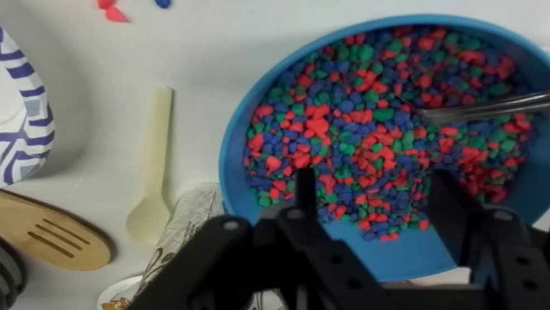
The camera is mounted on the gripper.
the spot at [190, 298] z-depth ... 90 mm
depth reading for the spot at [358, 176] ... 244 mm
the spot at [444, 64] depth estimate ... 192 mm
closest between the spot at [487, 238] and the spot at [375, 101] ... the spot at [487, 238]
